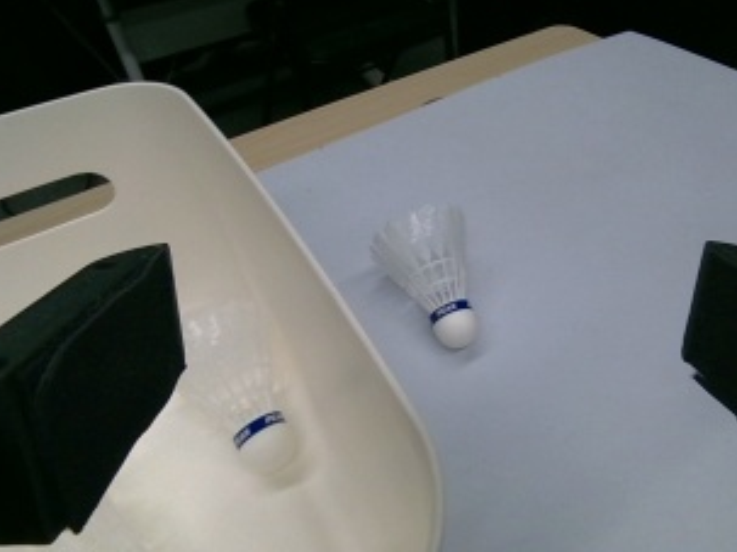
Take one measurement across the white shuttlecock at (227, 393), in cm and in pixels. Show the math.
Real span ~ 4.4 cm
Endpoints: (195, 401), (276, 382)
Apparent span = sqrt((276 - 195)**2 + (401 - 382)**2) = 83 px
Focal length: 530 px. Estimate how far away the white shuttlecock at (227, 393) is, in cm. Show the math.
Distance from the camera = focal length * real span / apparent span = 530 * 4.4 / 83 = 28.1 cm
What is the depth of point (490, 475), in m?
0.258
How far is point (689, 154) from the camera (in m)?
0.429
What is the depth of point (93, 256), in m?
0.286
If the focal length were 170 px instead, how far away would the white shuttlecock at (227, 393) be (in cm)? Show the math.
Distance from the camera = focal length * real span / apparent span = 170 * 4.4 / 83 = 9.0 cm
